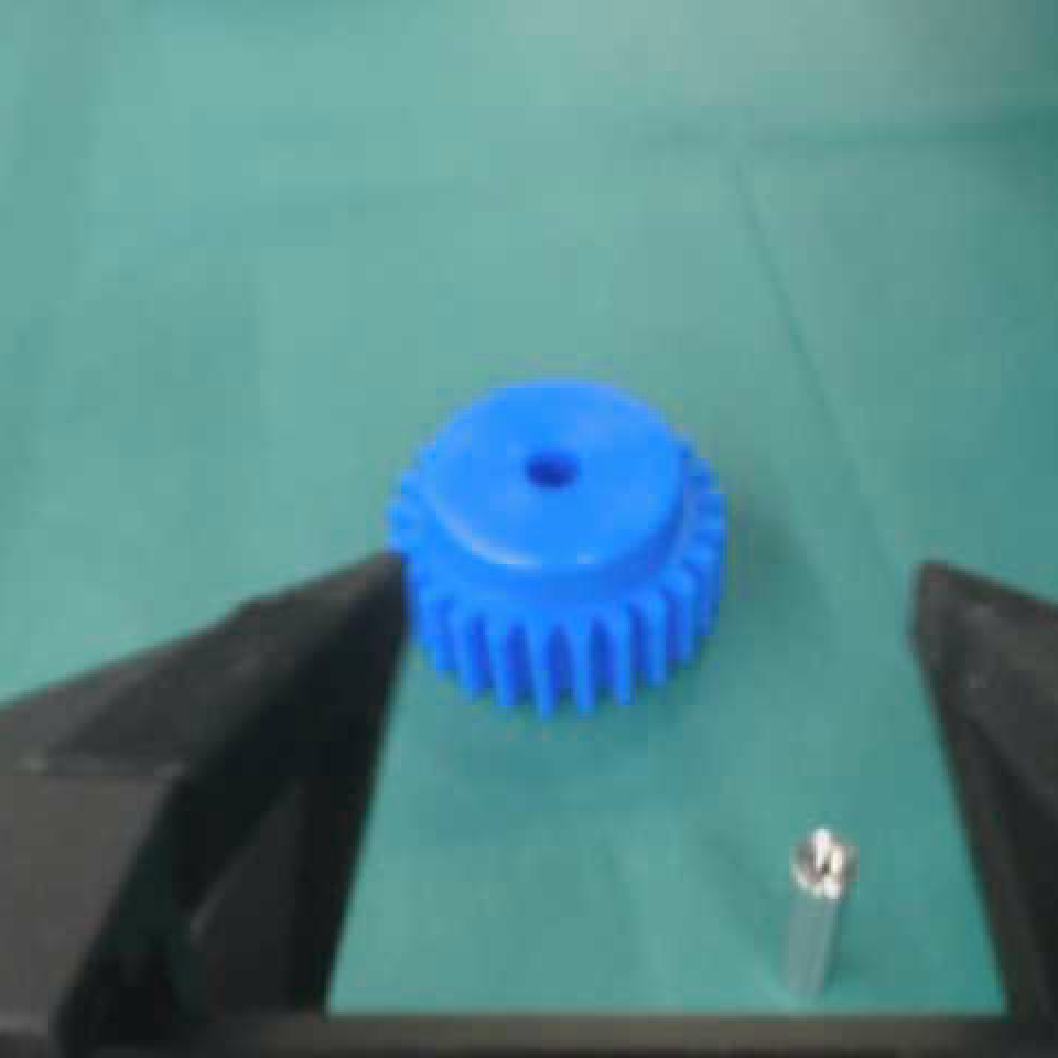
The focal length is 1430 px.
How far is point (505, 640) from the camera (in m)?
0.32
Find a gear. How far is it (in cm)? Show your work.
Location: (554, 538)
Opposite edges: (393, 546), (721, 546)
Apparent span = 721 - 393 = 328 px
Physical span ~ 7.6 cm
Distance = focal length * physical span / apparent span = 1430 * 7.6 / 328 = 33.1 cm
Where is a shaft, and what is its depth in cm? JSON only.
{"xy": [818, 904], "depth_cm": 26.7}
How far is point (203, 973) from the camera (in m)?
0.12
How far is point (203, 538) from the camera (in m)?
0.37
